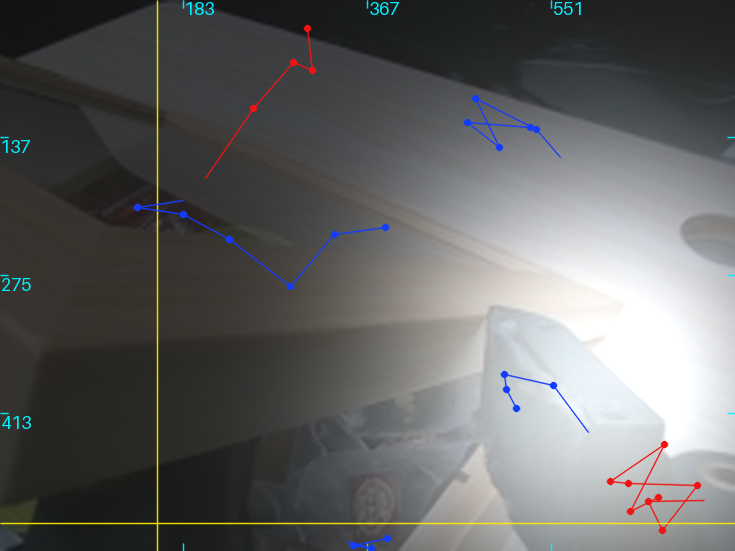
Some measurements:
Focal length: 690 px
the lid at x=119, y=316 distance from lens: 5.7 centimetres
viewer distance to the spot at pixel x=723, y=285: 38.2 centimetres
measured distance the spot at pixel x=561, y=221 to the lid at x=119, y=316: 39.0 centimetres
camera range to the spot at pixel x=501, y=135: 49.6 centimetres
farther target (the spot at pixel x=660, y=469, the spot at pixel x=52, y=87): the spot at pixel x=52, y=87
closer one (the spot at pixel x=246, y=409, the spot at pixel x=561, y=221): the spot at pixel x=246, y=409
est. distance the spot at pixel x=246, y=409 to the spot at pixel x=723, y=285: 37.1 centimetres
